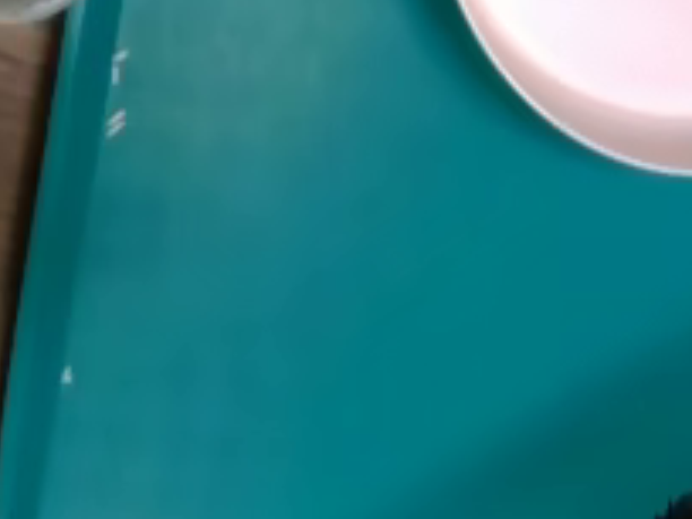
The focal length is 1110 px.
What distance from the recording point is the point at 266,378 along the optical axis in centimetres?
34.6

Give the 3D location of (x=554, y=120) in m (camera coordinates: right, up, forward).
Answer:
(0.059, 0.041, 0.337)

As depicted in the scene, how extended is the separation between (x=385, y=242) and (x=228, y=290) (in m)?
0.051

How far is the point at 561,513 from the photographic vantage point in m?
0.390

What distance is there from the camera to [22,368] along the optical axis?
1.024ft

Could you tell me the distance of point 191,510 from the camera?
0.348m

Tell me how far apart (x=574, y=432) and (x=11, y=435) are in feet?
0.598

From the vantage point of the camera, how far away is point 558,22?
345mm

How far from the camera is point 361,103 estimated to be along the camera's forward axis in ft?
1.100

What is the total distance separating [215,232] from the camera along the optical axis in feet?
1.082

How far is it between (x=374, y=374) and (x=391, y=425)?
0.018 m

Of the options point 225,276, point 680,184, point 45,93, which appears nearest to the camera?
point 45,93

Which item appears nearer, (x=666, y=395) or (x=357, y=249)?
(x=357, y=249)

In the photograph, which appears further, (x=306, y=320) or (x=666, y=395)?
(x=666, y=395)

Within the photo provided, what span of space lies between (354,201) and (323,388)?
5.9 centimetres

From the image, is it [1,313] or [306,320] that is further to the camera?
[306,320]

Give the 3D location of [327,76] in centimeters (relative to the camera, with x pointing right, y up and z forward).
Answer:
(-0.6, 5.4, 33.0)

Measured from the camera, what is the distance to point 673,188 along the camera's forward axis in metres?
0.376

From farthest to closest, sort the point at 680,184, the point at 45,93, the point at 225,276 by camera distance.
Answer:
the point at 680,184
the point at 225,276
the point at 45,93

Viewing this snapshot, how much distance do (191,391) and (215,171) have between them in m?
0.068

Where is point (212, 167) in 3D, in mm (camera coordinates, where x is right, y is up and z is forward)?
(-40, 27, 325)

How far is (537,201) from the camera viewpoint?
362mm

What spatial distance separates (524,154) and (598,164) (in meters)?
0.026
